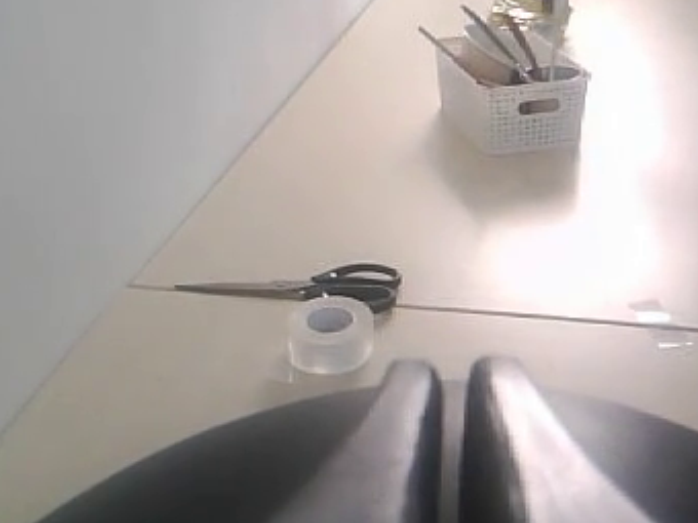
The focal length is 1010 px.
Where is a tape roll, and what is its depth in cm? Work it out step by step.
Position in the image: (331, 331)
Edges: (290, 336), (372, 336)
Size in the image = 372 - 290 = 82 px
True size ≈ 6.1 cm
Distance from the camera = focal length * true size / size in the image = 1010 * 6.1 / 82 = 75.1 cm
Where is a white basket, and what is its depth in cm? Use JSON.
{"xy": [532, 115], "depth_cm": 104.5}
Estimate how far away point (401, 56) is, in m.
1.335
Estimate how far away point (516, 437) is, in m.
0.094
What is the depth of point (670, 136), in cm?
108.3
